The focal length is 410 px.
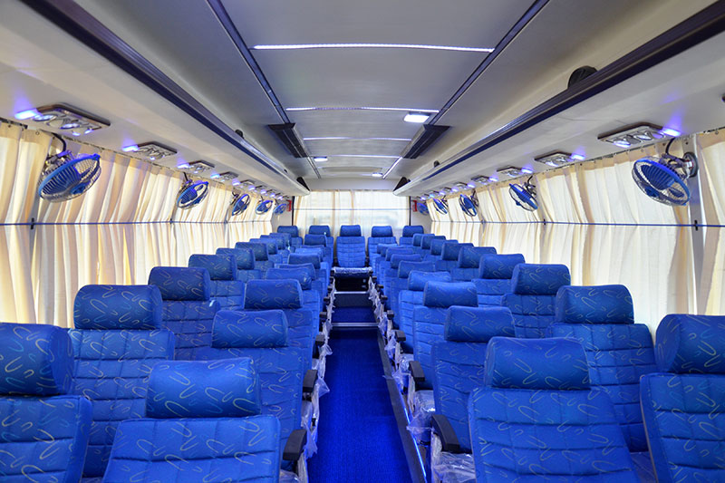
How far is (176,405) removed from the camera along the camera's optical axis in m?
1.78

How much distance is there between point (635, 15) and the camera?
8.80 ft

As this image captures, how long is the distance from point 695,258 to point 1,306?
540cm

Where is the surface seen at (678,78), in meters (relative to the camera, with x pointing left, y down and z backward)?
(-1.63, -0.84, -2.10)

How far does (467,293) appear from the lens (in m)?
4.14

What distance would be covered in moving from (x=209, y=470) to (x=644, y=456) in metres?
2.85

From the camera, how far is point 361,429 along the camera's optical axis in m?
4.25

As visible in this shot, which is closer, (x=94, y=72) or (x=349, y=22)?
(x=94, y=72)

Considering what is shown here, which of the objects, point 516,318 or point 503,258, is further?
point 503,258

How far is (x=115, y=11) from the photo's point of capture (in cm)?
271

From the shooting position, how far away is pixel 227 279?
5.16 meters

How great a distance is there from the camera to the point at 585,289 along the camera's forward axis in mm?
3227

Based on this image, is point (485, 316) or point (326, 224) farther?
point (326, 224)

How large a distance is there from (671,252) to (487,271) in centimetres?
202

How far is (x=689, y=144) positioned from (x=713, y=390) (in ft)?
6.87

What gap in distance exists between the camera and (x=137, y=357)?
2.76m

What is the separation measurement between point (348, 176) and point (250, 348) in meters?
10.7

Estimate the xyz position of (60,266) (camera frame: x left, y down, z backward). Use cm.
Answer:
(273, 23, -366)

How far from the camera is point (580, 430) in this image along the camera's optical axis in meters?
2.02

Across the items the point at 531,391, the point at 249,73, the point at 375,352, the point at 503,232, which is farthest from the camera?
the point at 503,232

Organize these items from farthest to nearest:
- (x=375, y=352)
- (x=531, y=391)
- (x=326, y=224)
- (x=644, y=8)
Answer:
(x=326, y=224), (x=375, y=352), (x=644, y=8), (x=531, y=391)

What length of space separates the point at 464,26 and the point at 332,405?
161 inches

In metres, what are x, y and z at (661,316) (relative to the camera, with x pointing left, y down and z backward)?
(-2.64, 0.67, -3.59)
